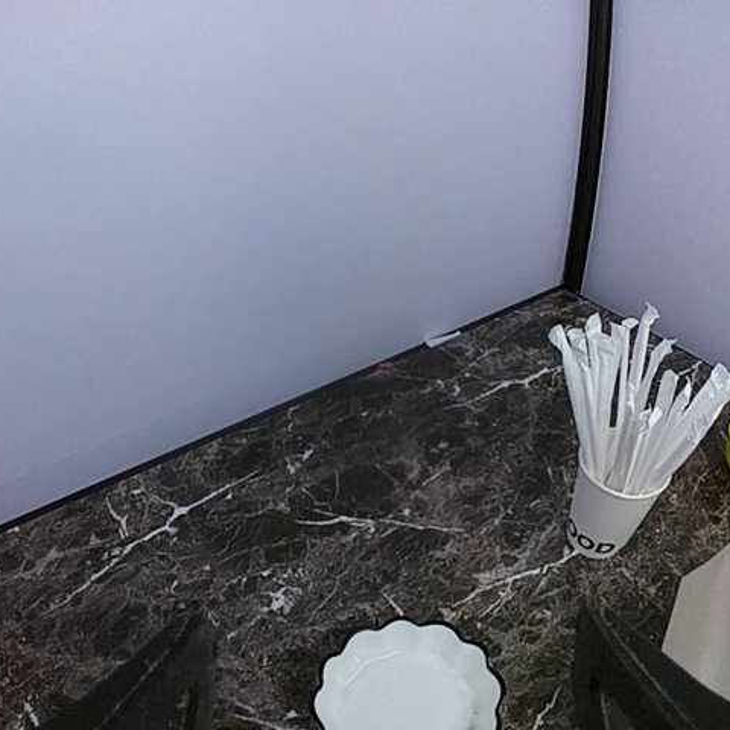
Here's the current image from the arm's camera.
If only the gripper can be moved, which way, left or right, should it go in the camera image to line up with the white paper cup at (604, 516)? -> Right
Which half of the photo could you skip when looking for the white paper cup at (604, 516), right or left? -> Left
